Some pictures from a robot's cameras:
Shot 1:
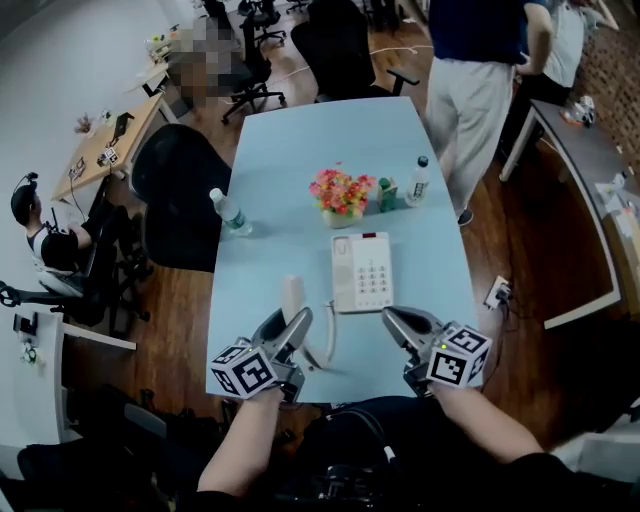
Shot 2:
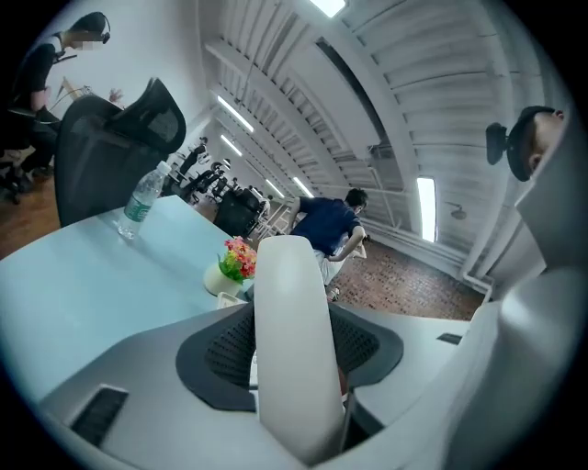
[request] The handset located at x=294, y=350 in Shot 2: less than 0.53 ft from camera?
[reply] Yes
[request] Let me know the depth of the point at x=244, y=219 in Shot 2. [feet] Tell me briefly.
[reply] About 5.2 ft.
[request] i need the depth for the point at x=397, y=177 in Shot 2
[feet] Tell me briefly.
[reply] 6.3 ft, roughly.
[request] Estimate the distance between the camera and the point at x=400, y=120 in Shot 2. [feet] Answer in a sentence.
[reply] I'd say 3.3 ft.
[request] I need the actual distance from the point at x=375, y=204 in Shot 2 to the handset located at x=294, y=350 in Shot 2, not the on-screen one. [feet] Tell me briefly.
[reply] About 12.1 ft, straight-line.
